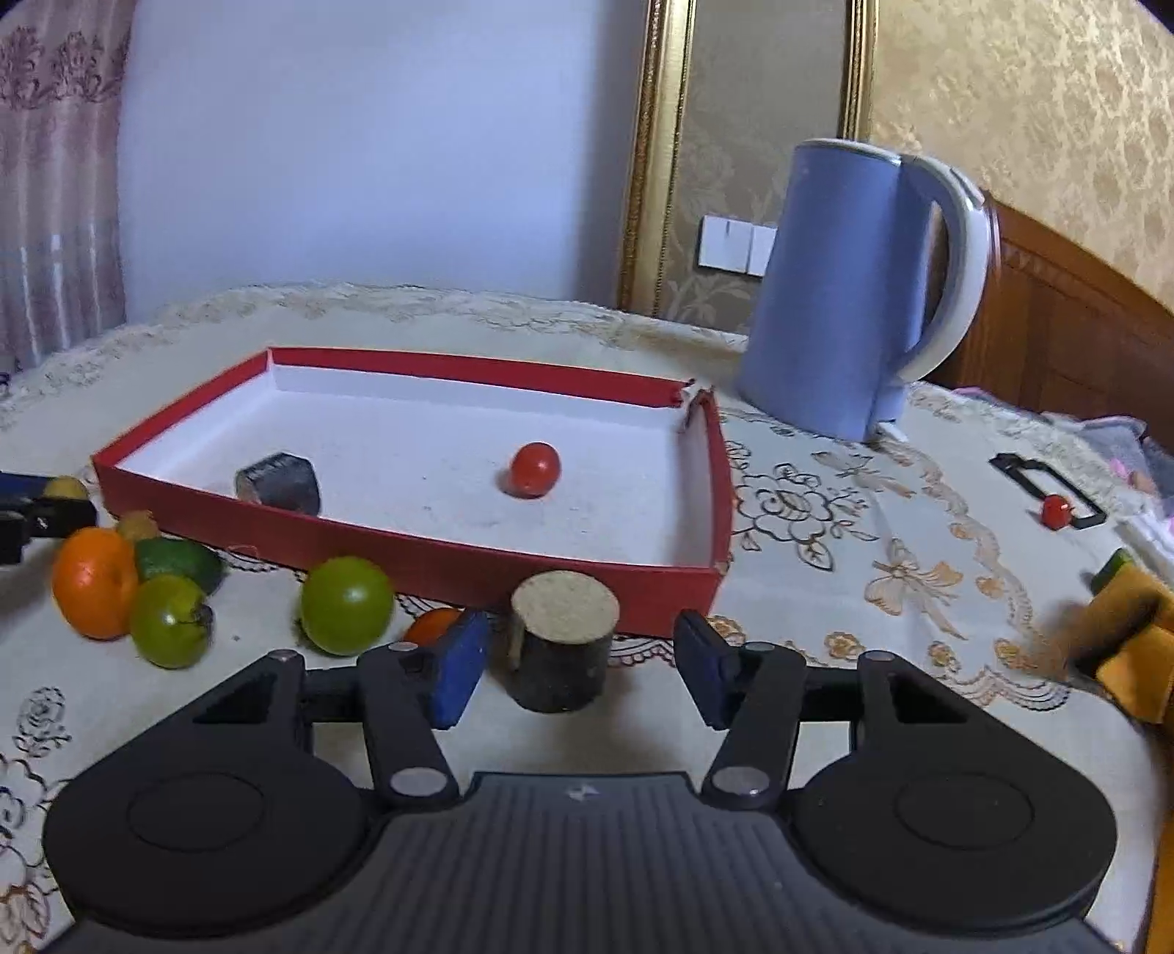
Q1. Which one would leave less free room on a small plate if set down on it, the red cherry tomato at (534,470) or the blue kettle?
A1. the blue kettle

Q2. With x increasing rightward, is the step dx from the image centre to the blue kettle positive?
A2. yes

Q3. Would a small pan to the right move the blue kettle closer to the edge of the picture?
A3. no

